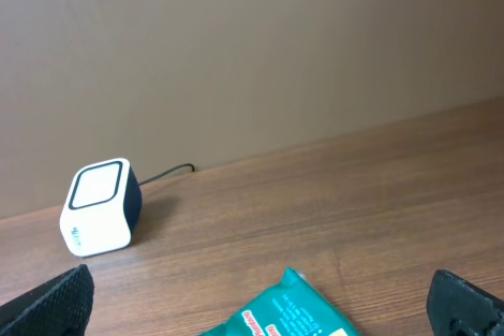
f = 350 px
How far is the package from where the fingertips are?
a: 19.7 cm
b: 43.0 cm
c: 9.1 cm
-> a
